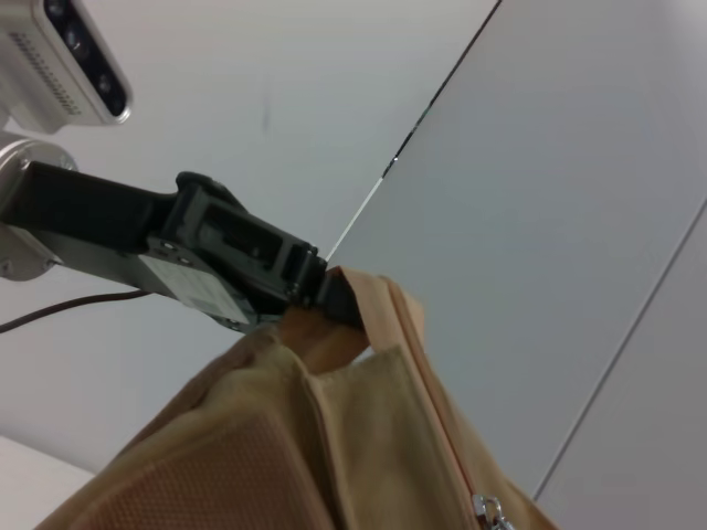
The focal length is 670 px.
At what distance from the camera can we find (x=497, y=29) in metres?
0.760

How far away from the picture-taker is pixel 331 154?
775 mm

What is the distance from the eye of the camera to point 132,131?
0.671 meters

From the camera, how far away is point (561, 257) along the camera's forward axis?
24.24 inches

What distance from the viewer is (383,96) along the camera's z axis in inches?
30.77

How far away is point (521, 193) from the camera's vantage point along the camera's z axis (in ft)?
2.179

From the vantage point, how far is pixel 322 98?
29.76 inches

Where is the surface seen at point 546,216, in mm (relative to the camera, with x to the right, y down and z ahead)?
(177, -47, 641)

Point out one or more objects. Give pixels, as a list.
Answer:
- zipper (433, 398)

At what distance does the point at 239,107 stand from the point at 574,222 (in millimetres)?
365

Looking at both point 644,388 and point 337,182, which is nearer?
point 644,388

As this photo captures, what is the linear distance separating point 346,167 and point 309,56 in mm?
129

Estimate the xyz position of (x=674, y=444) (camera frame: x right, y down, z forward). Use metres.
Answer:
(0.252, 0.143, 0.543)

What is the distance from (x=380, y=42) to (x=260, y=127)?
0.567 feet

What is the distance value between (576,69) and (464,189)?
6.59 inches

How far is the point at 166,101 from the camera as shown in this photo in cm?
68.0

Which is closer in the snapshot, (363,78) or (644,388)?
(644,388)
